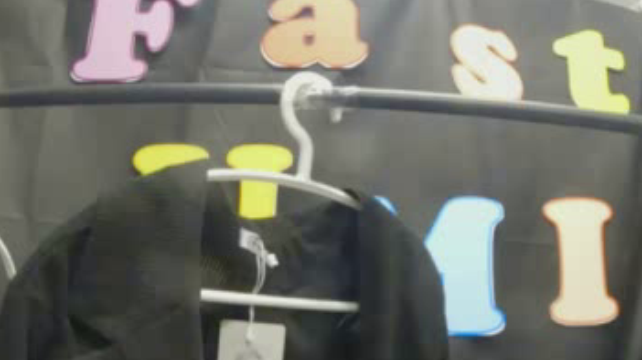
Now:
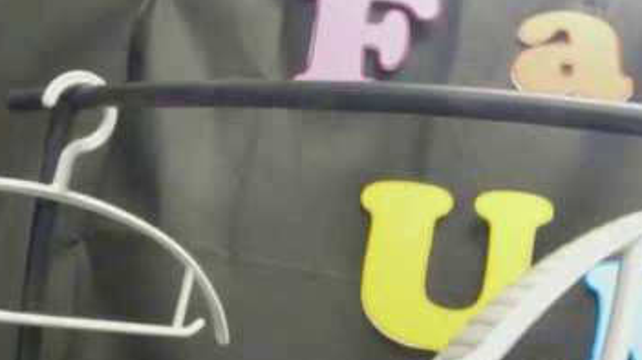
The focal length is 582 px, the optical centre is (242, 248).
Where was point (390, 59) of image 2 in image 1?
[156, 42]
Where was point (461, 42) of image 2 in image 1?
[218, 24]
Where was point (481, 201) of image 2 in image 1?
[232, 154]
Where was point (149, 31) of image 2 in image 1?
out of view
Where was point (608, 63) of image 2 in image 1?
[346, 31]
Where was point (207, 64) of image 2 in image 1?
out of view
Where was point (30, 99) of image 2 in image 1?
out of view
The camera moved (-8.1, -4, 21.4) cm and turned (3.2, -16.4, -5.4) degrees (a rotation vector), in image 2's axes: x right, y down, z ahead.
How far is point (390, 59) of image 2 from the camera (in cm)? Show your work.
In image 1: (156, 42)
Lens distortion: too large to triangulate
Depth ≈ 107.1 cm
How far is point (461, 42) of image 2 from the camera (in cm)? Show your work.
In image 1: (218, 24)
Lens distortion: too large to triangulate
Depth ≈ 103.9 cm
